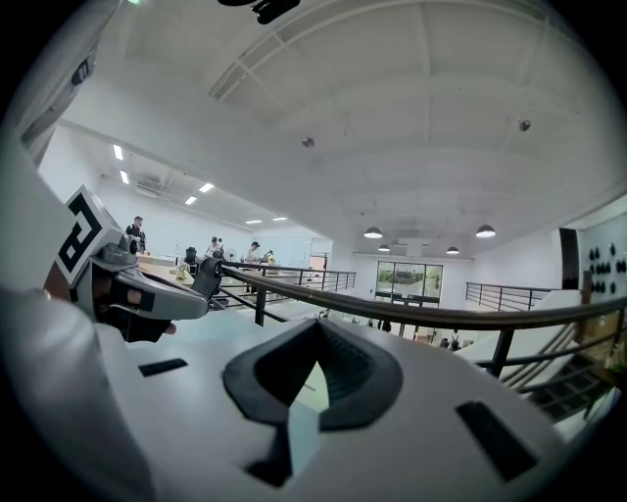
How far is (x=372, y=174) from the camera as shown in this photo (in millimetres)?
3535

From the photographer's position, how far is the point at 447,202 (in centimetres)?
363.0

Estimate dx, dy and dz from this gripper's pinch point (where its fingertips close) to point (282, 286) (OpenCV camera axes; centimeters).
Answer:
(-20.9, 19.1, 77.9)

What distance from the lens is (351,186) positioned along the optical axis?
4246mm

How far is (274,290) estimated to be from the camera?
90.8 cm

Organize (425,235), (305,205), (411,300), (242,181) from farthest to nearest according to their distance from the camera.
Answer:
1. (411,300)
2. (425,235)
3. (305,205)
4. (242,181)

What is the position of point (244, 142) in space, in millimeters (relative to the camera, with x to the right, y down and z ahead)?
(-1280, -1838, 2110)

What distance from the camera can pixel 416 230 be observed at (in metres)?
5.78

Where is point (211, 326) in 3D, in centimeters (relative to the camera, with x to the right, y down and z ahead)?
(-56.5, 41.7, 63.0)

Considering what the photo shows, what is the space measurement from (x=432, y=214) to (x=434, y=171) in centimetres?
216.5

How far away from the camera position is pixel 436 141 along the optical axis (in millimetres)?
2065

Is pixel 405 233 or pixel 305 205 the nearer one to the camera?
pixel 305 205

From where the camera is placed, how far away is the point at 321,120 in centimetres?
220.3

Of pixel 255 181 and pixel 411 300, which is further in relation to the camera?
pixel 411 300

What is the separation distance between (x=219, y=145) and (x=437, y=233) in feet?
25.51

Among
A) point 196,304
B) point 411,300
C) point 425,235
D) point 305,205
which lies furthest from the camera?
point 411,300

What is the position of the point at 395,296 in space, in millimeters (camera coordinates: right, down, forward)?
(4063, 2565, 6991)

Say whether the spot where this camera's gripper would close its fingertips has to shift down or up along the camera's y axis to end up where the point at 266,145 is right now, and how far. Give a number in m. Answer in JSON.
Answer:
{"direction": "up", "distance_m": 2.061}

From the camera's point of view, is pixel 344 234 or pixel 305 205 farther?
pixel 344 234

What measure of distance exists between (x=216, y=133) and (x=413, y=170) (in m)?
4.16

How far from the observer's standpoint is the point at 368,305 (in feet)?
2.03

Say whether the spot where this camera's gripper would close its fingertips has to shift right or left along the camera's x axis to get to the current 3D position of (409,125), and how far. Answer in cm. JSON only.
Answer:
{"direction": "right", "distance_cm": 169.3}

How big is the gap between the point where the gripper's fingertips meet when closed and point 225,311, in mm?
1064

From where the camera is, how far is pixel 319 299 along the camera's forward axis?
741mm

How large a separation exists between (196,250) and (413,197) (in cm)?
923.3

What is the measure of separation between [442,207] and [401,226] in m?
2.07

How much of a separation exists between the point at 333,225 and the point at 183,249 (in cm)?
689.5
